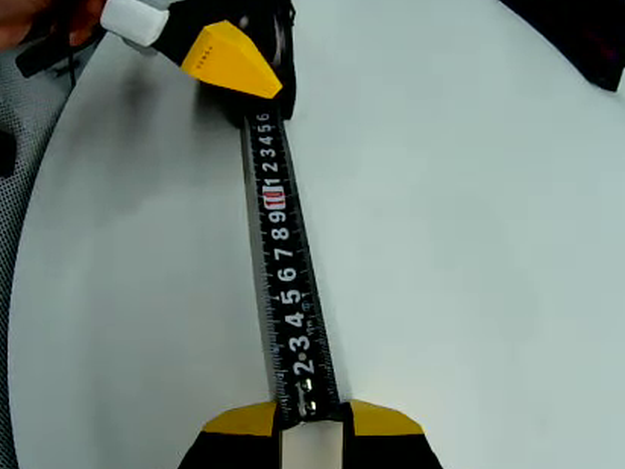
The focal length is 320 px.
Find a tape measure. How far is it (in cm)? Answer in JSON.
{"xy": [295, 330], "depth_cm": 11.5}
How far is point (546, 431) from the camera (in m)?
0.108
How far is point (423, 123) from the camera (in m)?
0.188
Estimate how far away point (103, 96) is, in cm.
21.7
